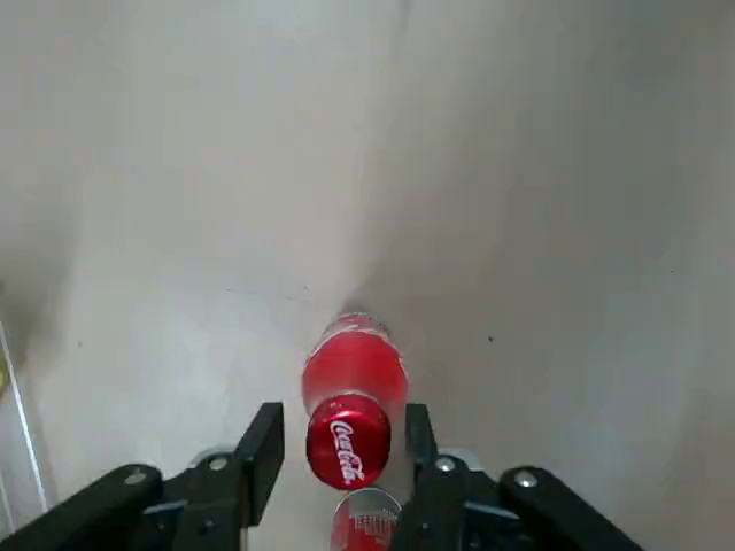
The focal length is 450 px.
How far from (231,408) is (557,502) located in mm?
277

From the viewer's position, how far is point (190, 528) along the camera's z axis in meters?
0.079

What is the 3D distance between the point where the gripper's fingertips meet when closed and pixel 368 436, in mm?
20

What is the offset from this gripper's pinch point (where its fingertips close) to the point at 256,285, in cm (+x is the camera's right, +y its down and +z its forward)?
(-7.3, -4.8, 16.7)

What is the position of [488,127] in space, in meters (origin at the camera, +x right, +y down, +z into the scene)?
(0.085, -0.110, 0.318)

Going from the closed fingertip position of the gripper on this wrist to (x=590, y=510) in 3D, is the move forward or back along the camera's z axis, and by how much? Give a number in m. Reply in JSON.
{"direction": "back", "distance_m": 0.065}

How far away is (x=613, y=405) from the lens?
1.070 ft

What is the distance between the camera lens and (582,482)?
1.077 ft

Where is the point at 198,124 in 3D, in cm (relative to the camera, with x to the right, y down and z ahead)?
(-12.3, -11.3, 31.9)

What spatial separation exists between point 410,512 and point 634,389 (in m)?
0.309

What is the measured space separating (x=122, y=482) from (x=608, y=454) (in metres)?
0.336

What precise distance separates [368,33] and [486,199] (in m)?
0.145

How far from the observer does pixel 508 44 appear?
0.316m

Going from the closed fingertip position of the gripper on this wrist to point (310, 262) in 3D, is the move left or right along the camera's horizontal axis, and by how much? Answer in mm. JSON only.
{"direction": "left", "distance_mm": 34}

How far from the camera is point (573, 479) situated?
32.8 centimetres

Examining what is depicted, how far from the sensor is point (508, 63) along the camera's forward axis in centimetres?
31.6

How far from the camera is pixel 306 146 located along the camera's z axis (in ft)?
1.047

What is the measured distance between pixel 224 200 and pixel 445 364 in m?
0.199

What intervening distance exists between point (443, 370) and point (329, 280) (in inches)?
4.18

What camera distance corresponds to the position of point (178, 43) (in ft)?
1.038

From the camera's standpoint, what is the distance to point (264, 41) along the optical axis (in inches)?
12.45

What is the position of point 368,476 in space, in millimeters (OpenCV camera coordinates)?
(0, 61, 138)
